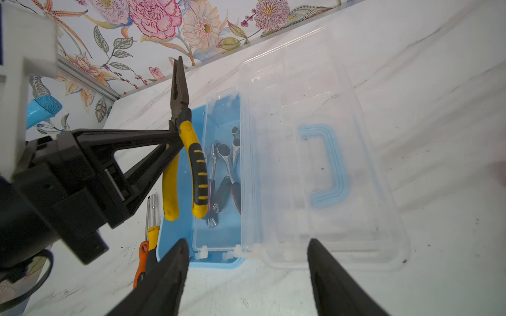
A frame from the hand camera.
Of the gripper's right or left sides in the wrist camera view, which one lacks the light-blue U-shaped handle at 331,196? Format: JSON
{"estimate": "left"}
To stretch a string straight from the camera to one object, which needs the longer string, the yellow-handled pliers at 180,123 or the orange screwdriver at 145,246? Format: JSON
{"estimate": "the orange screwdriver"}
Sweeping across the picture rightward, which of the light-blue U-shaped handle at 331,196 or the yellow-handled pliers at 180,123 gets touched first? Format: JSON
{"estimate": "the yellow-handled pliers"}
If a lamp at the camera lit two equally pale objects, which would get less light, the yellow-handled pliers at 180,123 or the orange screwdriver at 145,246? Format: JSON
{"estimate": "the orange screwdriver"}
